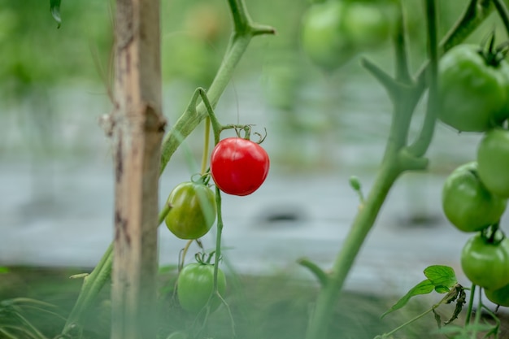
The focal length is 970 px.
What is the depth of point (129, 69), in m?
0.69
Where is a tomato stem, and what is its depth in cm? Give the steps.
Pixel: (206, 145)
Edges: (202, 175), (207, 116)
Apparent span = √((207 - 202)² + (175 - 116)²) = 59 px
Real span ≈ 5.5 cm
Distance from the camera = focal length × real span / apparent span = 970 × 5.5 / 59 = 90.4 cm
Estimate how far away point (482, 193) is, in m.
0.81
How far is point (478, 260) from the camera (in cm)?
83.3
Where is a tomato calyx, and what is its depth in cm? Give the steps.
Pixel: (247, 132)
Edges: (224, 126), (265, 137)
Apparent span = √((265 - 224)² + (137 - 126)²) = 42 px
Real span ≈ 3.8 cm
Distance from the camera = focal length × real span / apparent span = 970 × 3.8 / 42 = 87.8 cm
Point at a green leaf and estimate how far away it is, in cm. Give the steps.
Pixel: (411, 293)
Edges: (380, 317), (431, 282)
Apparent span = √((431 - 380)² + (317 - 282)²) = 62 px
Real span ≈ 5.7 cm
Distance from the camera = focal length × real span / apparent span = 970 × 5.7 / 62 = 89.2 cm
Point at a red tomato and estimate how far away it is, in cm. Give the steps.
Pixel: (239, 166)
Edges: (212, 152), (264, 179)
Apparent span = √((264 - 212)² + (179 - 152)²) = 59 px
Real span ≈ 5.0 cm
Distance from the camera = focal length × real span / apparent span = 970 × 5.0 / 59 = 82.2 cm
